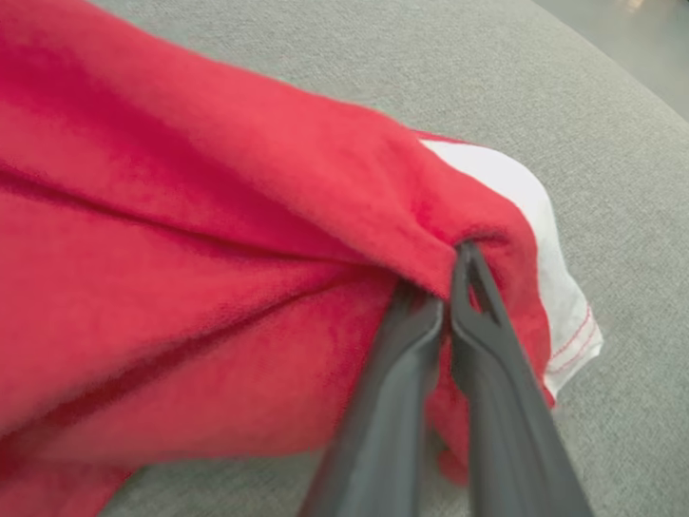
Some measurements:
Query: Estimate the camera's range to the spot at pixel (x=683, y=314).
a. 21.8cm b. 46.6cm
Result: a
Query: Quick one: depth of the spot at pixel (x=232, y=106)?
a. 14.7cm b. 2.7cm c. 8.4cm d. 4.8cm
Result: c
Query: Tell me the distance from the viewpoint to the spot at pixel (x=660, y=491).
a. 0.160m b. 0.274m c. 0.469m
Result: a
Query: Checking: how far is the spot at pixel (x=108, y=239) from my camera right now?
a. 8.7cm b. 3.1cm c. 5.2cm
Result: a
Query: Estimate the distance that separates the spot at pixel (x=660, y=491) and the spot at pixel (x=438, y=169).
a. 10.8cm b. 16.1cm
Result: b
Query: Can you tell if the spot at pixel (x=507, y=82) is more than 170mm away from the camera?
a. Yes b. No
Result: a
